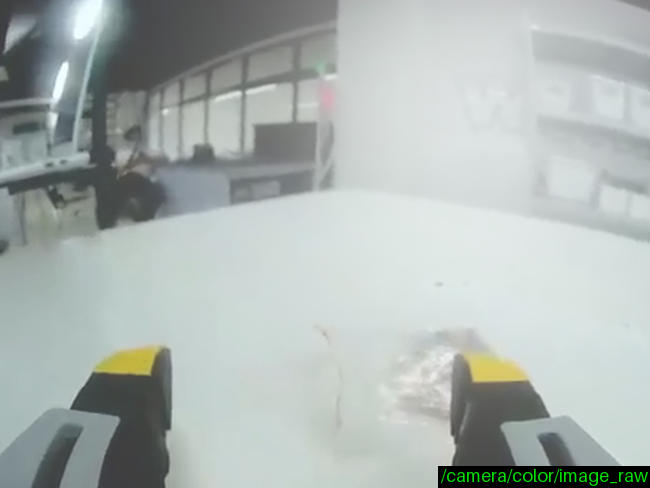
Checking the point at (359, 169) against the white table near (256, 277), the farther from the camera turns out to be the point at (359, 169).
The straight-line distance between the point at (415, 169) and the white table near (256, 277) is 2.34 m.
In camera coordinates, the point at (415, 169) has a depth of 2.40 m.
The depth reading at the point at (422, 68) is 2.12 m.
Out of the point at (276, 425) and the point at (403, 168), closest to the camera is the point at (276, 425).
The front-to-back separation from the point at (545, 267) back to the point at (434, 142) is 1.92 m.
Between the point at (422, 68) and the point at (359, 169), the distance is 1.08 m.
